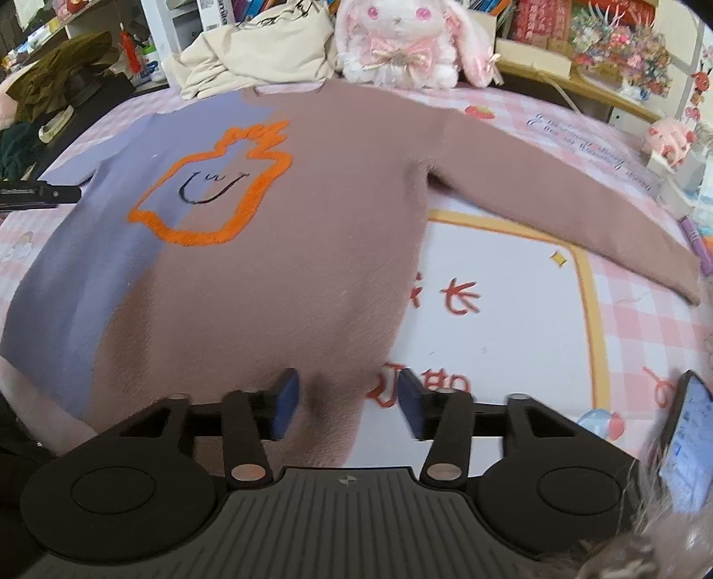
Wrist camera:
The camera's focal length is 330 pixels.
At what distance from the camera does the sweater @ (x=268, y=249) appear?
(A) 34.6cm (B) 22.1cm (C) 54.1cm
B
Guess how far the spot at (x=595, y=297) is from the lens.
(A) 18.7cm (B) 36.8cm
A
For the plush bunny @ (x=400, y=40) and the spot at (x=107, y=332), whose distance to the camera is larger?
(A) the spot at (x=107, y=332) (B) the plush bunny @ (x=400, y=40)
B
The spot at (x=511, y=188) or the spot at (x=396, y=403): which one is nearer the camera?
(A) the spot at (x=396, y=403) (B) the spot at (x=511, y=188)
A
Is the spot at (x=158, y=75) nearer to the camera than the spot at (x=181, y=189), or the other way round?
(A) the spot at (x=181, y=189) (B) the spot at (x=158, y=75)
A
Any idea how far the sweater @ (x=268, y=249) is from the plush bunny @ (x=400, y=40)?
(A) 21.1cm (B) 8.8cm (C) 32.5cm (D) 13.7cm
C
